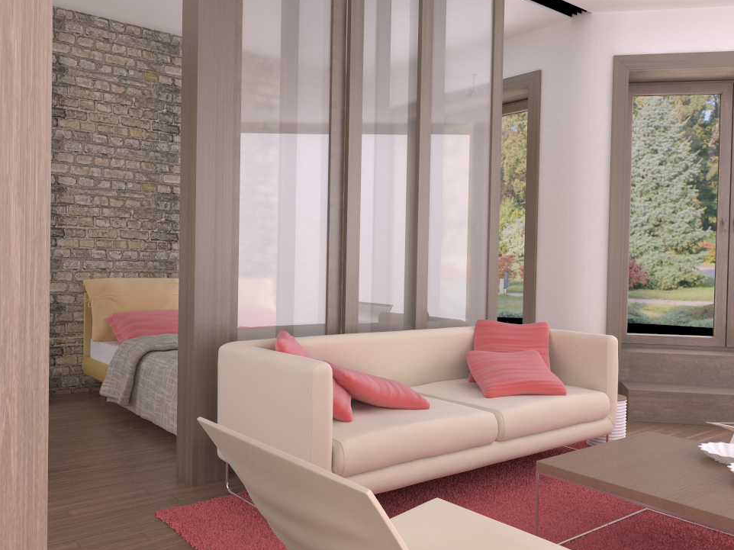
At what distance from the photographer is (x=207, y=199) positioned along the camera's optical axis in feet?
11.4

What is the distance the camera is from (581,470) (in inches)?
100

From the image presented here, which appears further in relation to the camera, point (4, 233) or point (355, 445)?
point (355, 445)

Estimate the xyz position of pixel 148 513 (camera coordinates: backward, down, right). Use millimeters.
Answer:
(-3075, 1083, -991)

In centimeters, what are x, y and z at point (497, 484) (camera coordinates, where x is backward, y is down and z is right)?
(-353, 109, 68)

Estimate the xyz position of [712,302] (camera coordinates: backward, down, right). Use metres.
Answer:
(-5.70, 0.23, 2.92)

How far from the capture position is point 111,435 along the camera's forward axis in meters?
4.42

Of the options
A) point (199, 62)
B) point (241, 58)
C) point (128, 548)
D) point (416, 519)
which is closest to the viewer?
point (416, 519)

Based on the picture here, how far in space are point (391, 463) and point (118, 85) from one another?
456 cm

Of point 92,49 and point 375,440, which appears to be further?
point 92,49

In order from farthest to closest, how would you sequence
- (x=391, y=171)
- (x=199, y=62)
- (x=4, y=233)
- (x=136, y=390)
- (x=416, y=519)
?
1. (x=136, y=390)
2. (x=391, y=171)
3. (x=199, y=62)
4. (x=416, y=519)
5. (x=4, y=233)

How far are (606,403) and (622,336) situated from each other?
2.08 meters

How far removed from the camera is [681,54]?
536cm

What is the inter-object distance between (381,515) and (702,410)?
4594 mm

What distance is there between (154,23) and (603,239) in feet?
14.1

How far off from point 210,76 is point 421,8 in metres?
1.64

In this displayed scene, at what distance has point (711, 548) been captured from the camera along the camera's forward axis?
275 centimetres

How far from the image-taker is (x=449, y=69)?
4.56 metres

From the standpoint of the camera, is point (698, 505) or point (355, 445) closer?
point (698, 505)

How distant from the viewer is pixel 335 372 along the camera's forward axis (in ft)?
10.8

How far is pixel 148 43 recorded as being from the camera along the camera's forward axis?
614cm

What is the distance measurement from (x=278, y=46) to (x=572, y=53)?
2.93 meters

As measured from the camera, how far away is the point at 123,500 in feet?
10.6
